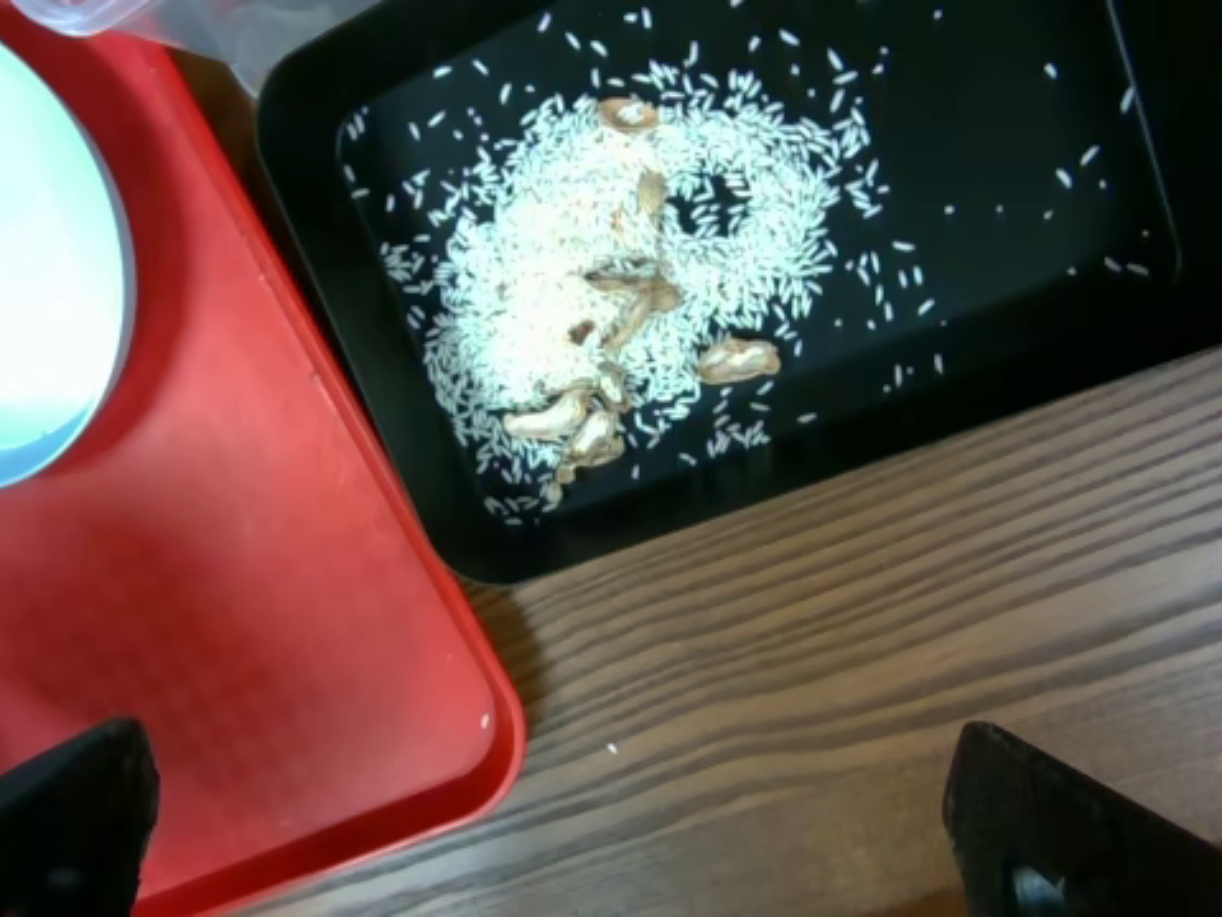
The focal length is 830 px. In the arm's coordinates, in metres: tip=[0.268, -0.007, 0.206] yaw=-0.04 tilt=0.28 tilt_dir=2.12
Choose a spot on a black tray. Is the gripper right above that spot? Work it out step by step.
Black tray: at (1042, 332)
Spot straight below the gripper: (643, 438)
Error right in the image ≈ 0.130 m
Error up in the image ≈ 0.041 m
Image right, in the arm's axes = (cos(yaw), sin(yaw)) = (cos(-0.04), sin(-0.04)) = (0.999, -0.040)
Image up, in the arm's axes = (-sin(yaw), cos(yaw)) = (0.040, 0.999)
Move = error right × image right + error up × image up = 0.130 × (0.999, -0.040) + 0.041 × (0.040, 0.999) = (0.132, 0.036) m
Goal = tip + move = (0.268, -0.007) + (0.132, 0.036) = (0.400, 0.029) m
Length of the move = √(0.132² + 0.036²) = 0.137 m
Lined up (within 0.02 m)? 0.137 ≥ 0.02, so no
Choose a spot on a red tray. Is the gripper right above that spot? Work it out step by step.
Red tray: at (197, 587)
Spot straight below the gripper: (643, 438)
Error right in the image ≈ -0.187 m
Error up in the image ≈ -0.073 m
Image right, in the arm's axes = (cos(yaw), sin(yaw)) = (cos(-0.04), sin(-0.04)) = (0.999, -0.040)
Image up, in the arm's axes = (-sin(yaw), cos(yaw)) = (0.040, 0.999)
Move = error right × image right + error up × image up = -0.187 × (0.999, -0.040) + (-0.073) × (0.040, 0.999) = (-0.190, -0.065) m
Goal = tip + move = (0.268, -0.007) + (-0.190, -0.065) = (0.078, -0.072) m
Length of the move = √((-0.190)² + (-0.065)²) = 0.201 m
Lined up (within 0.02 m)? 0.201 ≥ 0.02, so no
